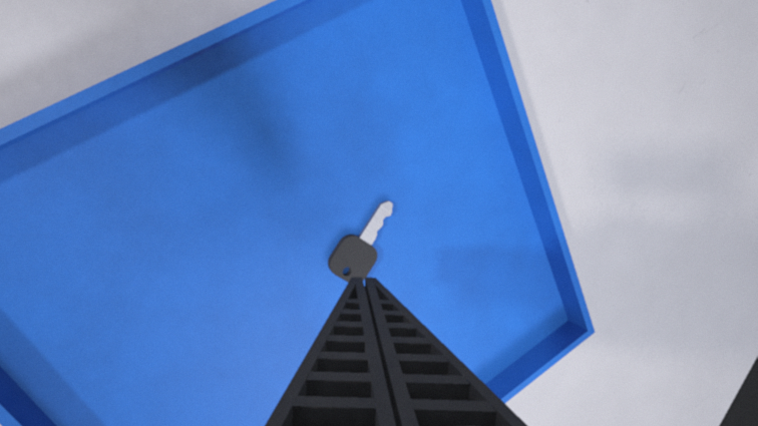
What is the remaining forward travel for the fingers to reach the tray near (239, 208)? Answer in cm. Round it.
3 cm.

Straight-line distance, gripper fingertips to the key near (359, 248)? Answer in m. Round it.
0.04 m.

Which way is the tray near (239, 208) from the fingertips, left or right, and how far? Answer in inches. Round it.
Left by 2 in.

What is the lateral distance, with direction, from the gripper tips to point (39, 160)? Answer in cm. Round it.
Left by 10 cm.

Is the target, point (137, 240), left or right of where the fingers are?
Left.

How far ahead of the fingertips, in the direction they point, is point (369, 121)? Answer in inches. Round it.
2 in.

